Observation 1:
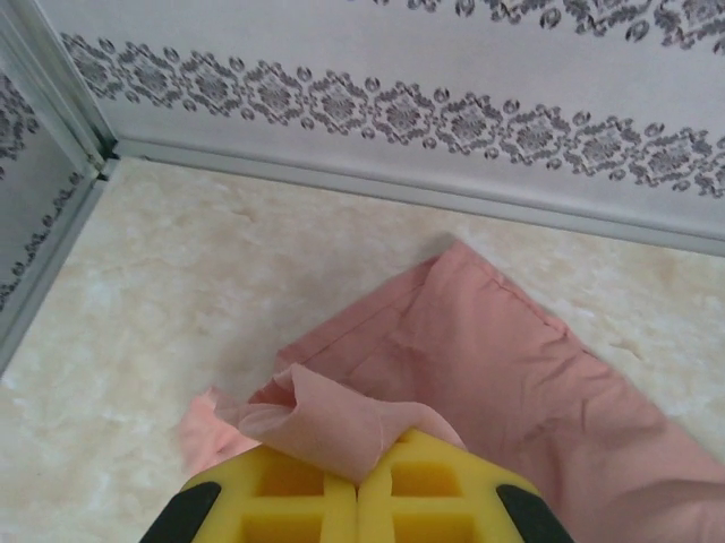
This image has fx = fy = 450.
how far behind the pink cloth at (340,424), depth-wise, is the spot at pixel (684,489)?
25.8 cm.
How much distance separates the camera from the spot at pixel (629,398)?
36.2 cm.
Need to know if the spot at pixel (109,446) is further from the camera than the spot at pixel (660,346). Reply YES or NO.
NO.
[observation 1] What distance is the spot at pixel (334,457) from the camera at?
7.0 cm.
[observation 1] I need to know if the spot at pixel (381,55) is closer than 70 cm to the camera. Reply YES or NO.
YES.
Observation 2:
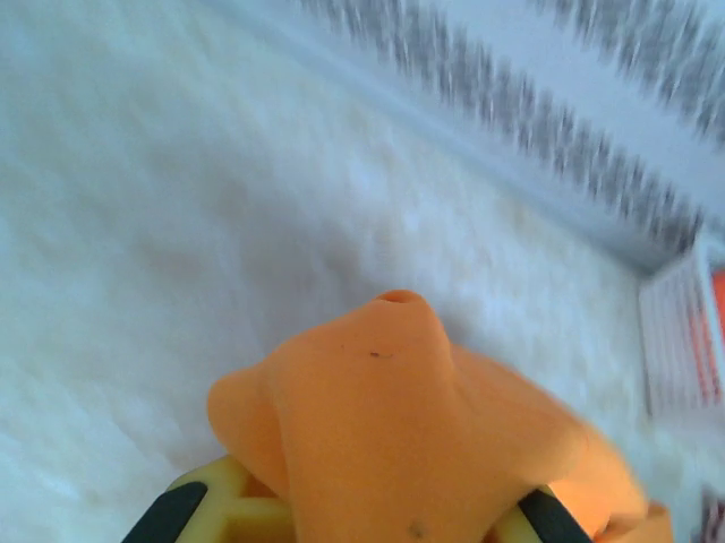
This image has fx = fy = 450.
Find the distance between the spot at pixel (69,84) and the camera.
35.3 cm.
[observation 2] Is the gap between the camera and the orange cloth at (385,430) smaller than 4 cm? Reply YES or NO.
NO.
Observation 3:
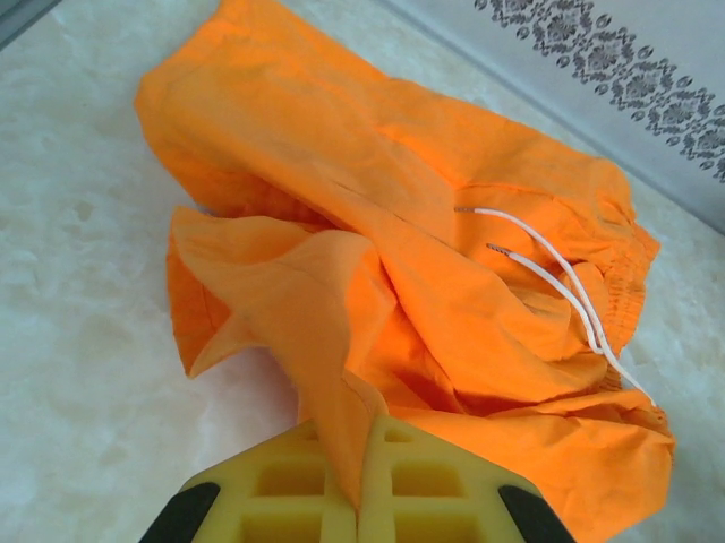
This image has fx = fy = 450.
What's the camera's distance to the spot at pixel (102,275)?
28.2 cm.
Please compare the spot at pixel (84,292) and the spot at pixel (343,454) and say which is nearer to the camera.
The spot at pixel (343,454).
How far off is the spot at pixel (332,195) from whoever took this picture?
25.1 cm.
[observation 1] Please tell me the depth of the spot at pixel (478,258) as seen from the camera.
41.8 cm.
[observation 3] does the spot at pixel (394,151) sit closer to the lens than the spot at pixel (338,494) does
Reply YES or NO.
NO.
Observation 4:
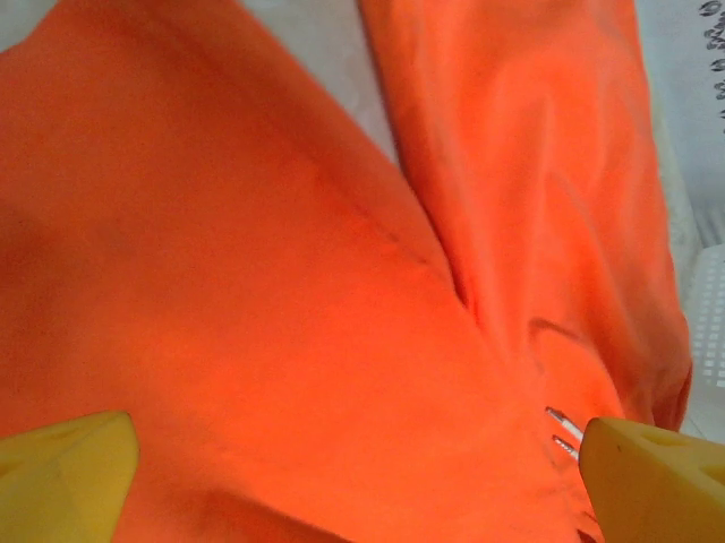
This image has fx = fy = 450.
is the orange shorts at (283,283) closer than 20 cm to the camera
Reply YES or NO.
YES.
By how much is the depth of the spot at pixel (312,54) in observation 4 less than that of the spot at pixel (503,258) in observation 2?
33.6 cm.
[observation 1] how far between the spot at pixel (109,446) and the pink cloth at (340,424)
33.4 cm.
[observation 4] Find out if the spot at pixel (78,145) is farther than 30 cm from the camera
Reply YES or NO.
NO.
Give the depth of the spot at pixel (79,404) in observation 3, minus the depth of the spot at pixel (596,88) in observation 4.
-4.5 cm.
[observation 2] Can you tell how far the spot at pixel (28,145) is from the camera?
32.2 cm.
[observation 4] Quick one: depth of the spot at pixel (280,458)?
17.1 cm.
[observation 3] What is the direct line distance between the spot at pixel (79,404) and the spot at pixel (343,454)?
24.2 cm.
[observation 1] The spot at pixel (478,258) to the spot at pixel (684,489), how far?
23.7 cm.
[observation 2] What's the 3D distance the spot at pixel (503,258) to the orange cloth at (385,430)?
46.9 cm.
